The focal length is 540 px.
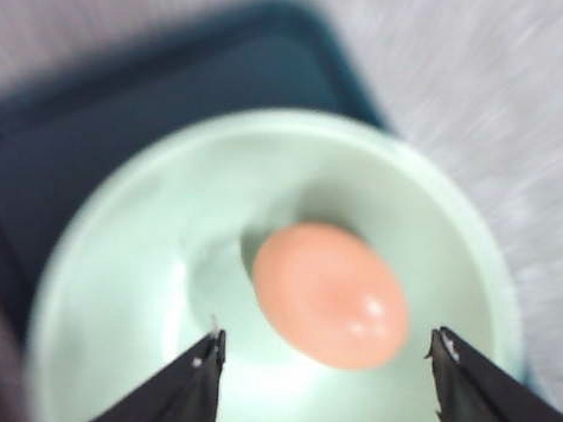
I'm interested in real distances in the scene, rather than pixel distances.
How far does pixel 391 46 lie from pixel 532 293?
130mm

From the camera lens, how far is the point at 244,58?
237mm

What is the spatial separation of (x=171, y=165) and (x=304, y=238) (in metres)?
0.06

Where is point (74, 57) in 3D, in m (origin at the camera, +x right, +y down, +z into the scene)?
(-0.084, -0.063, 0.232)

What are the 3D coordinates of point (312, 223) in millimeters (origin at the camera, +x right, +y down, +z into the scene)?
(12, 5, 205)

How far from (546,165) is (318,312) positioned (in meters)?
0.14

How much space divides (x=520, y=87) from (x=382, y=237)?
119mm

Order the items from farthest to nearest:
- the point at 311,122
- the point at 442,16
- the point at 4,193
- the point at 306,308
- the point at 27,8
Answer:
the point at 442,16, the point at 27,8, the point at 4,193, the point at 306,308, the point at 311,122

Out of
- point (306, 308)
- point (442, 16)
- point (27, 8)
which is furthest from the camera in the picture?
point (442, 16)

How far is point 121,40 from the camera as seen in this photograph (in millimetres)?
236

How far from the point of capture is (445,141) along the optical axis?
24.3 cm

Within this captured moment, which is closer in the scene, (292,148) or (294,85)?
(292,148)

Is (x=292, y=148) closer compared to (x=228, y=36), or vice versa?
(x=292, y=148)

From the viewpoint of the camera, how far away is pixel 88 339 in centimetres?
16.4

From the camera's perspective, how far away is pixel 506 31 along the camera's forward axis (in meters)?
0.26

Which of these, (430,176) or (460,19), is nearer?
(430,176)

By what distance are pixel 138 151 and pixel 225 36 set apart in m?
0.06

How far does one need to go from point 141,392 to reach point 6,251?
5.36 inches

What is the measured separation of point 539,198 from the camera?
241 mm

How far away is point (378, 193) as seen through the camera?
7.26 inches

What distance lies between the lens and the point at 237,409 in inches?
8.06

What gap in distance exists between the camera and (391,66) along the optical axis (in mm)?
248

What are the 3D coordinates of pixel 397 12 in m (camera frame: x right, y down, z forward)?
(0.055, -0.095, 0.254)
